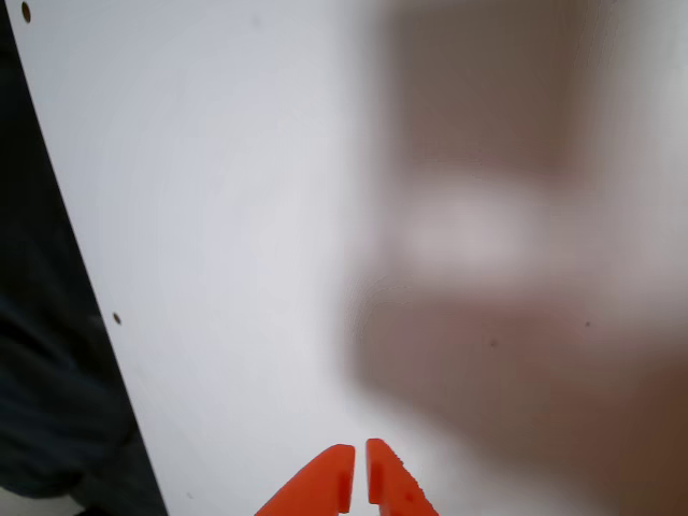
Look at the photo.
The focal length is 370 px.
The distance between the lens and the spot at pixel <367, 374> is 0.122 m.
Taking depth into account, the spot at pixel <190, 244> and the spot at pixel <417, 375> are 0.096 m apart.
The distance from the camera to the spot at pixel <186, 400> is 0.199 m.
The scene depth at the spot at pixel <382, 37> is 0.081 m.
The camera's distance to the spot at pixel <417, 375> comes out to 0.111 m.
